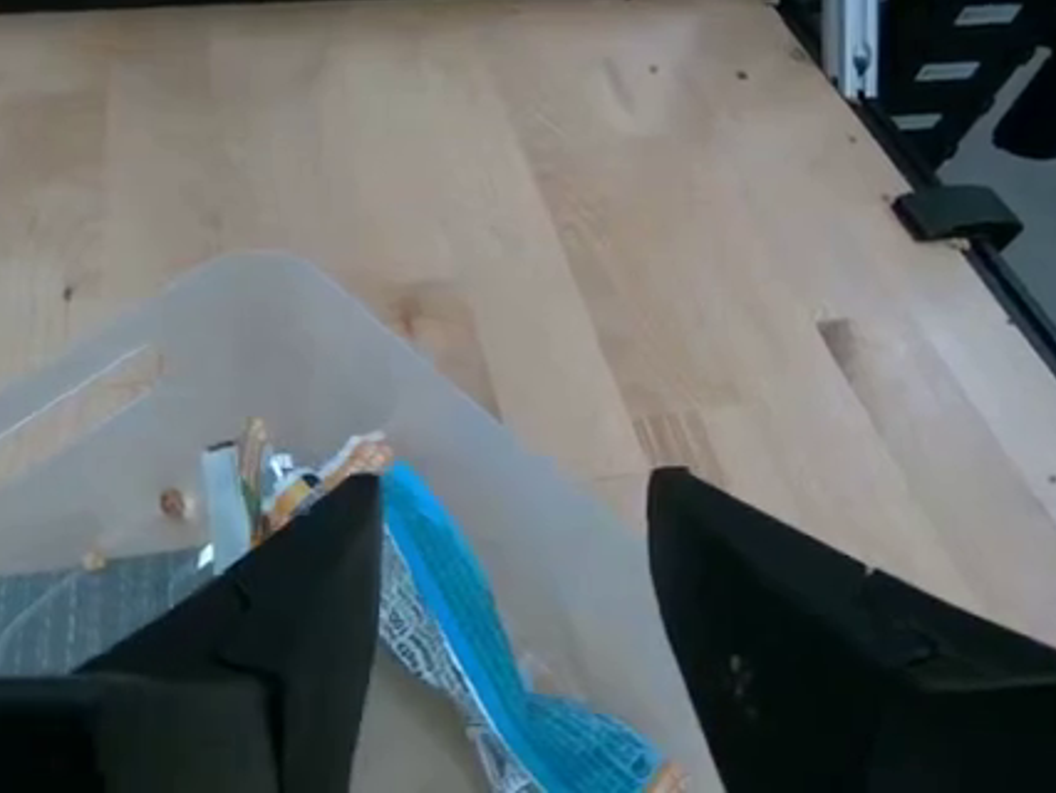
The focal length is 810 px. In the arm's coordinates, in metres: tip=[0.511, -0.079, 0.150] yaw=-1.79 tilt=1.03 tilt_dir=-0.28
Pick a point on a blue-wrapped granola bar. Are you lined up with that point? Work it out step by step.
Blue-wrapped granola bar: at (467, 643)
Spot straight below the gripper: (425, 750)
Error right in the image ≈ 0.007 m
Error up in the image ≈ 0.017 m
Image right, in the arm's axes = (cos(yaw), sin(yaw)) = (cos(-1.79), sin(-1.79)) = (-0.217, -0.976)
Image up, in the arm's axes = (-sin(yaw), cos(yaw)) = (0.976, -0.217)
Move = error right × image right + error up × image up = 0.007 × (-0.217, -0.976) + 0.017 × (0.976, -0.217) = (0.015, -0.011) m
Target = tip + move = (0.511, -0.079) + (0.015, -0.011) = (0.526, -0.090) m
Length of the move = √(0.015² + (-0.011)²) = 0.019 m
Lined up (within 0.02 m)? 0.019 < 0.02, so yes
